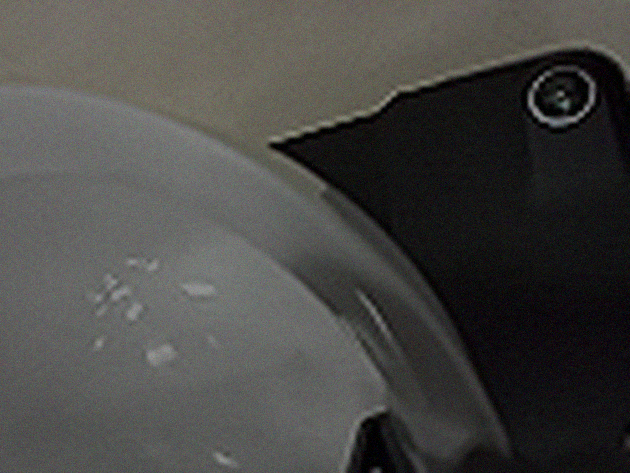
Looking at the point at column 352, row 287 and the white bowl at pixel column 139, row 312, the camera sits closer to the point at column 352, row 287.
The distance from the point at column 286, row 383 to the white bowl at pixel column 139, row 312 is 2.4 inches.
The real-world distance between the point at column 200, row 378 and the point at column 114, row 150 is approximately 3.6 inches.
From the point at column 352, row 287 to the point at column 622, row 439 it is 12.2 inches.
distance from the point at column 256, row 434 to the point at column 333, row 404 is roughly 1.3 inches
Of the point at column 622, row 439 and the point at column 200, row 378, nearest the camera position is the point at column 200, row 378.
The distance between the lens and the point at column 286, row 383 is 6.8 inches.
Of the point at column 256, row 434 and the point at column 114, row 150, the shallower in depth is the point at column 114, row 150.
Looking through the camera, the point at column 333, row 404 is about 6.7 inches away.
